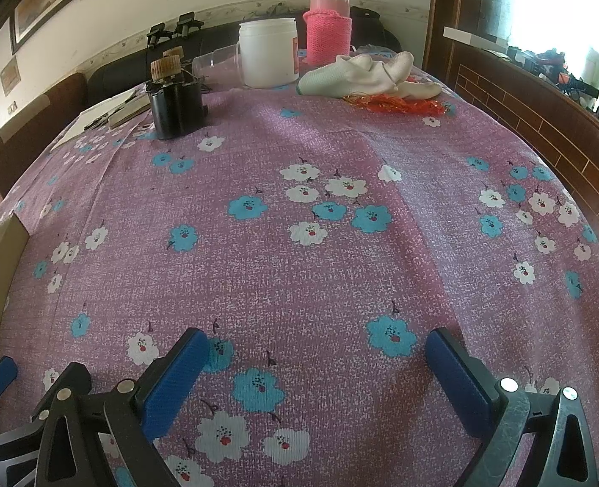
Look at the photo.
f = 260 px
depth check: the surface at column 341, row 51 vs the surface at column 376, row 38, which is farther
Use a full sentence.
Between the surface at column 341, row 51 and the surface at column 376, row 38, the one lying at greater depth is the surface at column 376, row 38.
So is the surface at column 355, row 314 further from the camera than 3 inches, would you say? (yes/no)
yes
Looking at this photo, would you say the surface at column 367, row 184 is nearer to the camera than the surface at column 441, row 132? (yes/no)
yes
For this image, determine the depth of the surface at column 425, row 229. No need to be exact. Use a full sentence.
The surface at column 425, row 229 sits 6 inches from the camera.
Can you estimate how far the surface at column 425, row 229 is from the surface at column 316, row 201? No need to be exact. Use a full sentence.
Going straight from the surface at column 316, row 201 to the surface at column 425, row 229 covers 3 inches.
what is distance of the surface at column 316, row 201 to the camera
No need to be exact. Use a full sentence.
The camera's distance to the surface at column 316, row 201 comes out to 7 inches.
